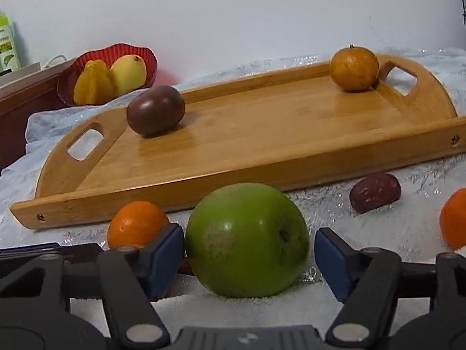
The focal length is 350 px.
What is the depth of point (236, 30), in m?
0.761
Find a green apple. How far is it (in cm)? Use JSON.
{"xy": [248, 238], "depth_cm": 12.8}
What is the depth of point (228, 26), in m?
0.759
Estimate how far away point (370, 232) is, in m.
0.187
